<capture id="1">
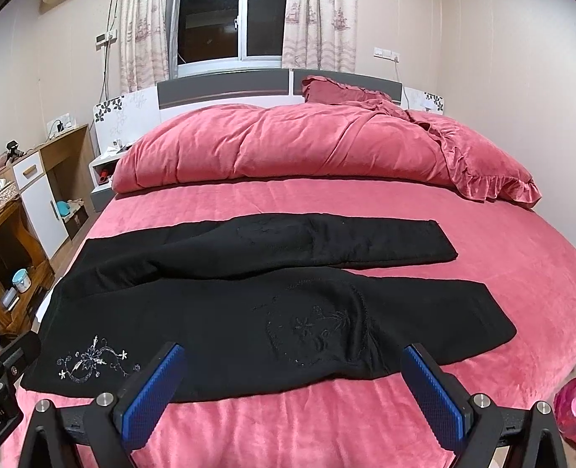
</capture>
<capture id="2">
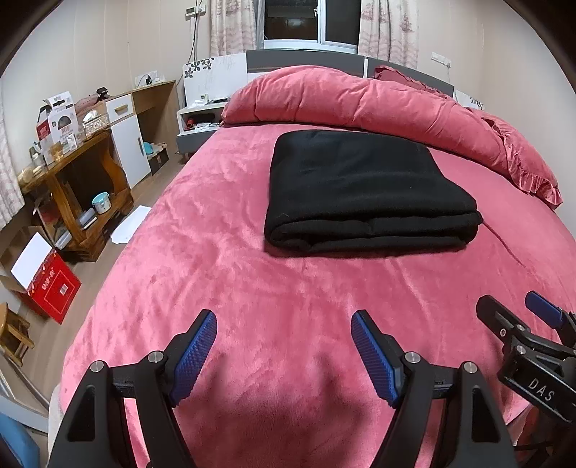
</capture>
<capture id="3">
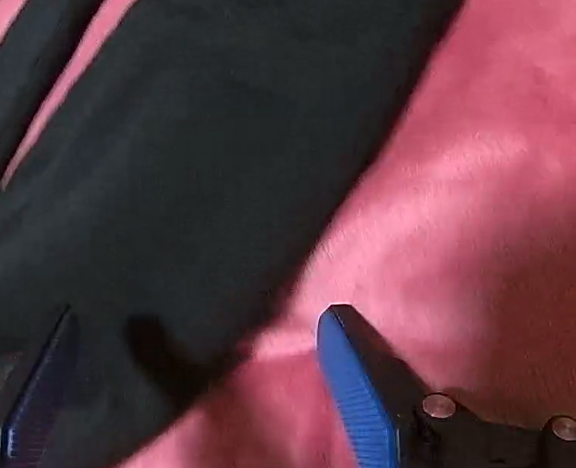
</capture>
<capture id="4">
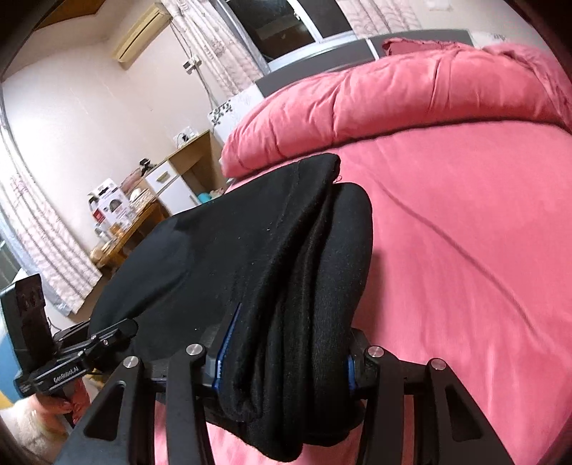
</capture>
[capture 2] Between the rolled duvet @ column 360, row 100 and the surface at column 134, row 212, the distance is 53.2 inches.
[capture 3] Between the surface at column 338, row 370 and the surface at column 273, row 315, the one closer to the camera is the surface at column 338, row 370.
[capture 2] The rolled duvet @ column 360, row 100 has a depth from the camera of 21.6 inches.
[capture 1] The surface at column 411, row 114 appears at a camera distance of 39.9 inches.
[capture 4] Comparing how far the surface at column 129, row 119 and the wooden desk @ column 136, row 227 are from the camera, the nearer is the wooden desk @ column 136, row 227.
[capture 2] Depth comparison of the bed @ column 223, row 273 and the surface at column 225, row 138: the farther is the surface at column 225, row 138.
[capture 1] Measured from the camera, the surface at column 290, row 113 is 31.0 inches away.
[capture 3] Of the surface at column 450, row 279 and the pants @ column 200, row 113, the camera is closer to the surface at column 450, row 279.
